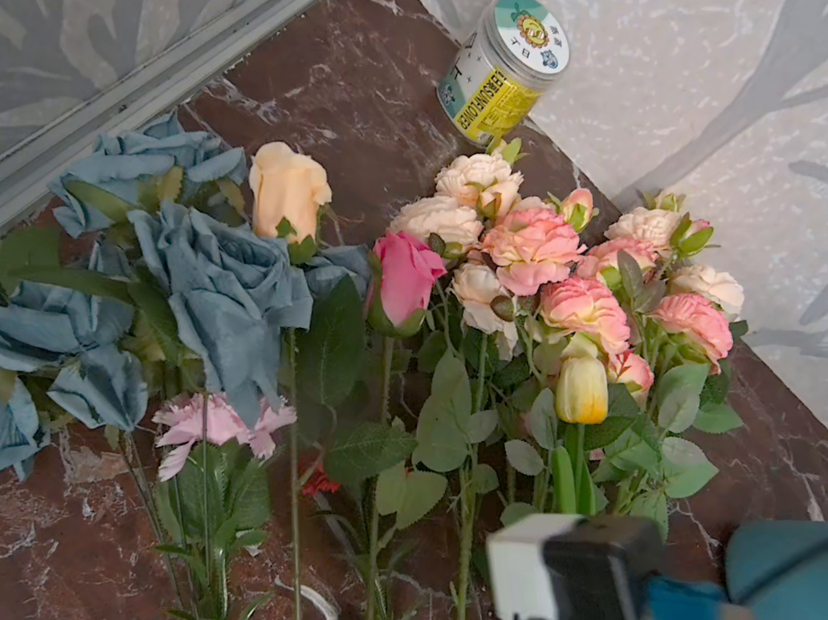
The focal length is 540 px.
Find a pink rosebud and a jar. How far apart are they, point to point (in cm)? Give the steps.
Pink rosebud: at (687, 315), depth ≈ 43.5 cm
Jar: at (515, 54), depth ≈ 43.1 cm
Difference across the image ≈ 24.0 cm
Depth difference = 43.5 − 43.1 = 0.4 cm
Straight-line distance = √(difference across the image² + depth difference²) = √(24.0² + 0.4²) = 24.0 cm
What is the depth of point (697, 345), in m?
0.43
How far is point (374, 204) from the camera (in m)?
0.44
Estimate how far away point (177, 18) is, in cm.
45.2
